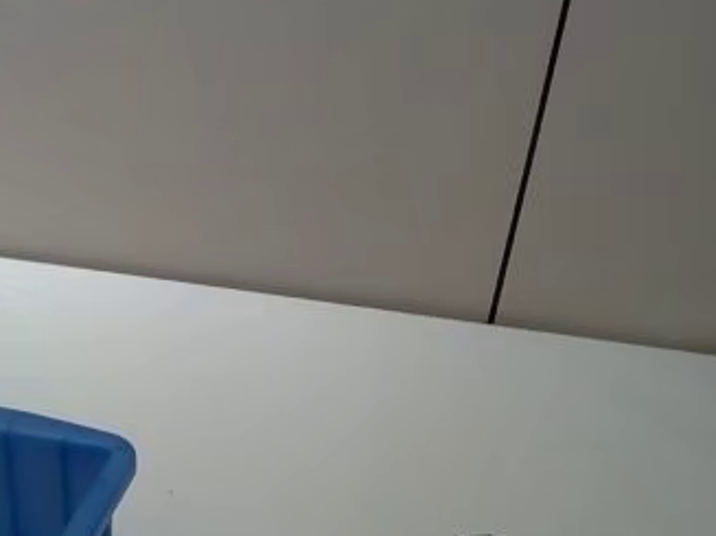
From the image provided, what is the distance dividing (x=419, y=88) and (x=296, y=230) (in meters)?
0.12

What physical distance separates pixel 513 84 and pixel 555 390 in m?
0.19

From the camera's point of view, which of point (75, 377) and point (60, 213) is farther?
point (60, 213)

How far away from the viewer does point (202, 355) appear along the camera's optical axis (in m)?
0.52

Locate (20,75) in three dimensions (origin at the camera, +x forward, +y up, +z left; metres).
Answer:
(0.548, 0.125, 0.218)

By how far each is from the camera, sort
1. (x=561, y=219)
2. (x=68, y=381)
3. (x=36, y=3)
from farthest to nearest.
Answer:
(x=561, y=219) > (x=36, y=3) > (x=68, y=381)

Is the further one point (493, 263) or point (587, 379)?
point (493, 263)

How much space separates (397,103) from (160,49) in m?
0.15

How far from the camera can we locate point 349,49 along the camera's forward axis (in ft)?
1.76

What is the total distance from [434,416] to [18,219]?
32.2 centimetres

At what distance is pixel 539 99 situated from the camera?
54.4 cm

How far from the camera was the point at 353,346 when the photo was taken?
1.790ft

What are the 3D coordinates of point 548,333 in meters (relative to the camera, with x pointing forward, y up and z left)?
(0.592, -0.045, -0.126)

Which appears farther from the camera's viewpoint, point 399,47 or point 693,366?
point 693,366

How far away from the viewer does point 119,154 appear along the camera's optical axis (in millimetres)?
569

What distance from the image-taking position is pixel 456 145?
0.56m

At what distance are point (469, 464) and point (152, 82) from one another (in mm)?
305

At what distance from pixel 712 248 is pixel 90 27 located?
0.41m

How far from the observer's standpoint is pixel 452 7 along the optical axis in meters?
0.52

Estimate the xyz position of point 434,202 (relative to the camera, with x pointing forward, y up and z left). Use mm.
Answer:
(575, 41, -48)

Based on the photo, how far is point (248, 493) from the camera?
410 millimetres

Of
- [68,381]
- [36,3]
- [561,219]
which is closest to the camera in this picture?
[68,381]

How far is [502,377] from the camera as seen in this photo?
1.764 ft
